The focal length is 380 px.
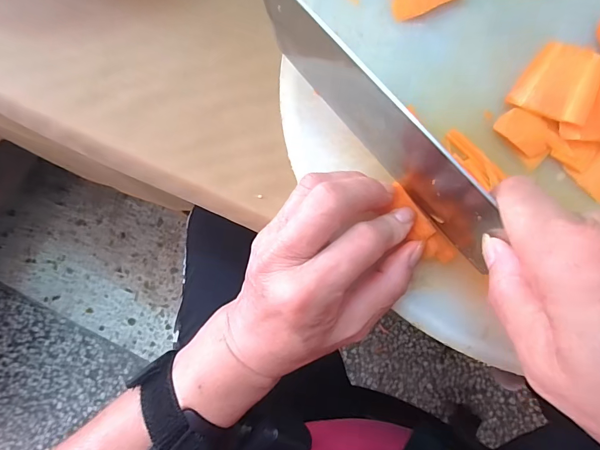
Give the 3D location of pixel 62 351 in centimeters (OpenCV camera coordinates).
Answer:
(-55.4, 29.8, 96.4)

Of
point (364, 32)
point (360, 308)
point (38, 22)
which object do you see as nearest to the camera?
point (360, 308)

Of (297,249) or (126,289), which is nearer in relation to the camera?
(297,249)

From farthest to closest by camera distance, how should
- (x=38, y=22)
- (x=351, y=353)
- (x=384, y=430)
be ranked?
(x=351, y=353) > (x=384, y=430) > (x=38, y=22)

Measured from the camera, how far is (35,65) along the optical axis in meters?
0.267

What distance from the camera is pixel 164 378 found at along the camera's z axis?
0.224 meters

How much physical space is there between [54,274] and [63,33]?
0.904 metres

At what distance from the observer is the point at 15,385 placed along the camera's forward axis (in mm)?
956

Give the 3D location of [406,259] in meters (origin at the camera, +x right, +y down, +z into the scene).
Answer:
(0.055, 0.018, 0.194)

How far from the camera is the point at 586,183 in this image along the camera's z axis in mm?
208

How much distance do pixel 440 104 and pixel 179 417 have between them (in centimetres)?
23.4

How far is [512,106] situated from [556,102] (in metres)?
0.023

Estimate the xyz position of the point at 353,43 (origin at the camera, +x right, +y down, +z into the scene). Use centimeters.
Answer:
(3.5, -11.6, 24.1)

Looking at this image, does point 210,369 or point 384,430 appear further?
point 384,430

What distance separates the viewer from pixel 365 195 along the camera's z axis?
17.8 cm

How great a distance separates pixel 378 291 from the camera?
192 mm

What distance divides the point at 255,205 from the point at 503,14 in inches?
7.88

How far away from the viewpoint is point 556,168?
0.214m

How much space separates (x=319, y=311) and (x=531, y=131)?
0.534ft

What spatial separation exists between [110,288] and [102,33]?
0.844 meters

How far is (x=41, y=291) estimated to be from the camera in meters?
1.005

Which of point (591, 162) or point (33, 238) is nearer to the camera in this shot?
point (591, 162)

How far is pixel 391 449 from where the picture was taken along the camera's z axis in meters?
0.292
